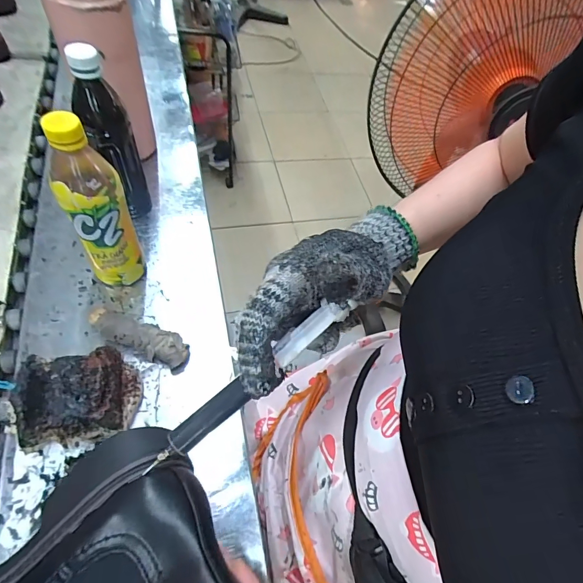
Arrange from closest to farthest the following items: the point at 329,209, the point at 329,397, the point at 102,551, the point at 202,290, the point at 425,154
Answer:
the point at 102,551, the point at 329,397, the point at 202,290, the point at 425,154, the point at 329,209

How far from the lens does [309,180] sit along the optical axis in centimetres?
178.8

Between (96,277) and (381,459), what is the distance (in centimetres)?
42.4

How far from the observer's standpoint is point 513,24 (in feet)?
1.79

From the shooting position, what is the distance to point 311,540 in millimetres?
309

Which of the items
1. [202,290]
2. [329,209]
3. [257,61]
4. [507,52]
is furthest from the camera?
[257,61]

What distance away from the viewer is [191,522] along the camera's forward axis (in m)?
0.23

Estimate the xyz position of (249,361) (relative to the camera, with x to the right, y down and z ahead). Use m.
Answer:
(-0.024, 0.043, 0.227)

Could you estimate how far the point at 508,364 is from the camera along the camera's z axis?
150 mm

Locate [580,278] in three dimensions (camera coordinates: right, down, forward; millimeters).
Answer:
(123, -5, 150)

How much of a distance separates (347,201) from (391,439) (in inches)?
67.79

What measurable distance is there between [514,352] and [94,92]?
511 millimetres

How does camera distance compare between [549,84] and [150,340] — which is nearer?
[549,84]

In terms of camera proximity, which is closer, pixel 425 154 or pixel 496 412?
pixel 496 412

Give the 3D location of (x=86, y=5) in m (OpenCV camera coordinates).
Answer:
(-0.231, -0.326, 0.451)

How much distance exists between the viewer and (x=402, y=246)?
285 mm

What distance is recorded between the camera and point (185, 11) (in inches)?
46.78

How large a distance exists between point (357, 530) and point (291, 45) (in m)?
2.77

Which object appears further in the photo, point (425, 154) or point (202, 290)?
point (425, 154)

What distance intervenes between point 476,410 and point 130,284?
1.498 ft

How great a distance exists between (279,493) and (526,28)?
725mm

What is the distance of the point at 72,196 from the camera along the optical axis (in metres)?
0.38

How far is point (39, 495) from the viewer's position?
367 mm
